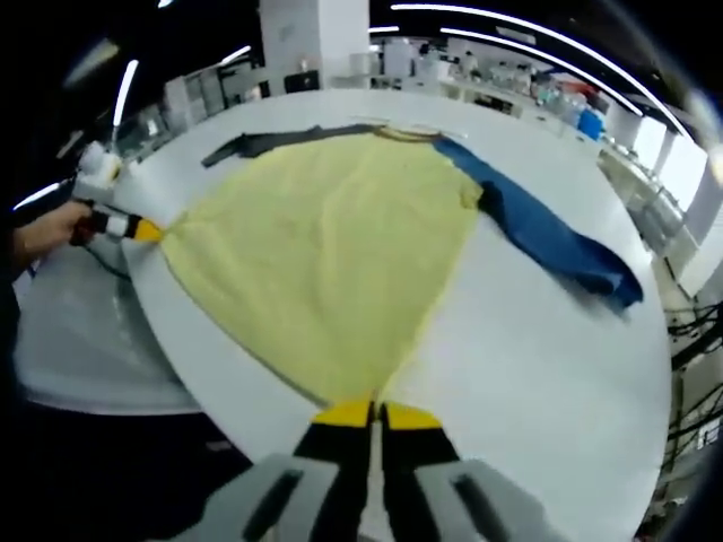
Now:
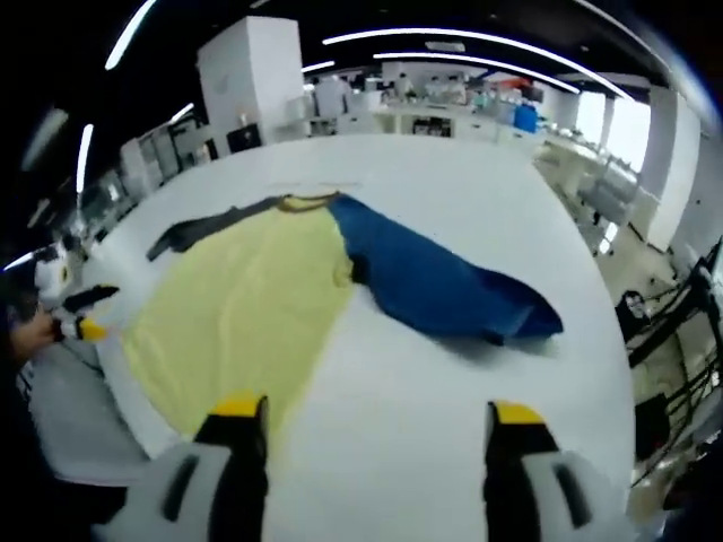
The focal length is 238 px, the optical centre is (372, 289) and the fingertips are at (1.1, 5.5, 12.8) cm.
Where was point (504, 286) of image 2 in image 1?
[598, 252]
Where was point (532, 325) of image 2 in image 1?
[622, 290]
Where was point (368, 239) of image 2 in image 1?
[483, 178]
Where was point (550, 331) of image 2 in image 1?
[633, 299]
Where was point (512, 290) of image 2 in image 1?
[604, 257]
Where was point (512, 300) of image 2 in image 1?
[605, 265]
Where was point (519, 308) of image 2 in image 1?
[611, 273]
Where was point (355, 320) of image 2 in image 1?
[483, 241]
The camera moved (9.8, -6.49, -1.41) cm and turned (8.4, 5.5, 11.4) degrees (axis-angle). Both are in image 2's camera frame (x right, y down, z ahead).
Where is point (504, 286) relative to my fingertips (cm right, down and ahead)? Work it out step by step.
Same point in image 1: (598, 252)
Lens distortion: too large to triangulate
Estimated depth ≈ 23.7 cm
Right of the camera ≈ 14.7 cm
Down from the camera ≈ -0.4 cm
From the fingertips = (right, down, depth) − fingertips = (14.7, -0.4, 23.7) − (1.1, 5.5, 12.8) = (13.6, -5.9, 10.9) cm
If I closed now, would that point be between the fingertips? no
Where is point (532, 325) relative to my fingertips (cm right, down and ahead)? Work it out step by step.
Same point in image 1: (622, 290)
Lens distortion: too large to triangulate
Estimated depth ≈ 18.8 cm
Right of the camera ≈ 15.3 cm
Down from the camera ≈ 3.4 cm
From the fingertips = (right, down, depth) − fingertips = (15.3, 3.4, 18.8) − (1.1, 5.5, 12.8) = (14.2, -2.1, 6.0) cm
If I closed now, would that point be between the fingertips? no
